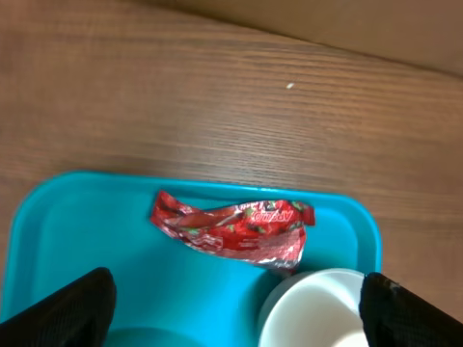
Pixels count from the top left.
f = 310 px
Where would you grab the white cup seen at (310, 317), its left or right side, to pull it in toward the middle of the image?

left

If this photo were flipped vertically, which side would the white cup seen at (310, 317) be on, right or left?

right

